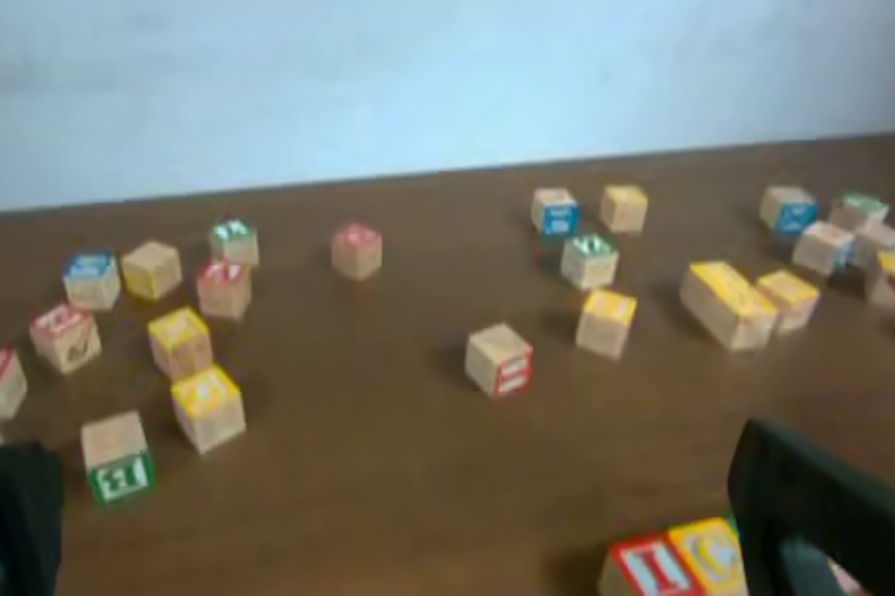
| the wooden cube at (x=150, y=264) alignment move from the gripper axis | left: 17cm, then down: 15cm |
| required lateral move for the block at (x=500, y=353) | right |
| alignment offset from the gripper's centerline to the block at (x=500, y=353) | right: 8cm, then down: 16cm |
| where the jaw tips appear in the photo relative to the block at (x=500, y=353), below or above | below |
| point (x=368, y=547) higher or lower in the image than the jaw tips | lower |
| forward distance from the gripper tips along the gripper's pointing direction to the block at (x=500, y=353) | 26cm |
